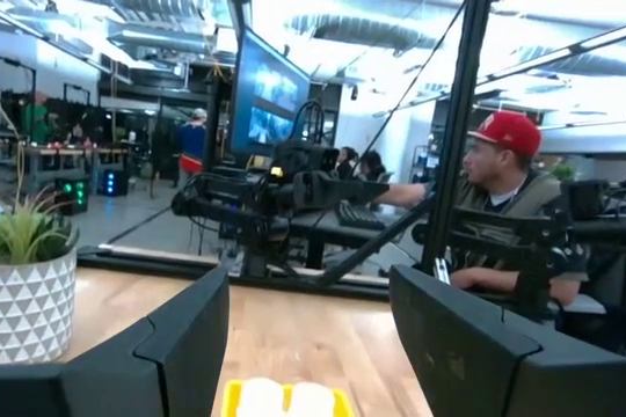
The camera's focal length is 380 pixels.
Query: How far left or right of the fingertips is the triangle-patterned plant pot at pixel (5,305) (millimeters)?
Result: left: 285
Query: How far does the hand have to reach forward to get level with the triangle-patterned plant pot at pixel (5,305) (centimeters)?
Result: 22.9
